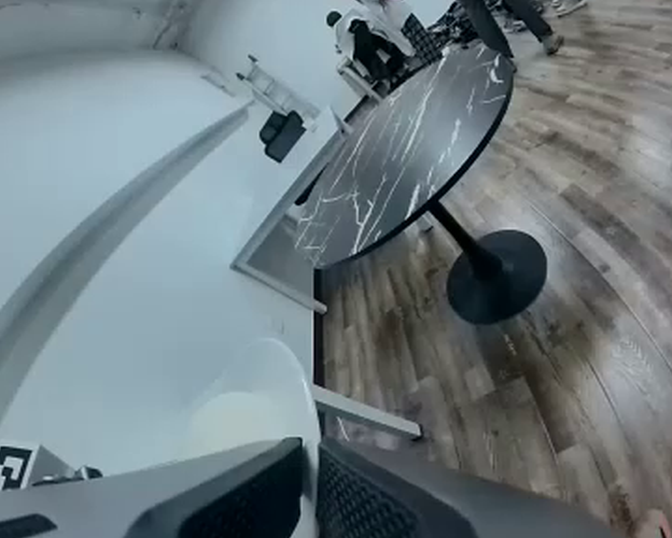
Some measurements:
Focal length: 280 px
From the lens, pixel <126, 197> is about 136 cm away.
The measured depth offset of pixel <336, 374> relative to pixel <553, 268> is 63 cm.
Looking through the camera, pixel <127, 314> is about 102 cm away.
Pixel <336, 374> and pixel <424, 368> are 59 cm apart.
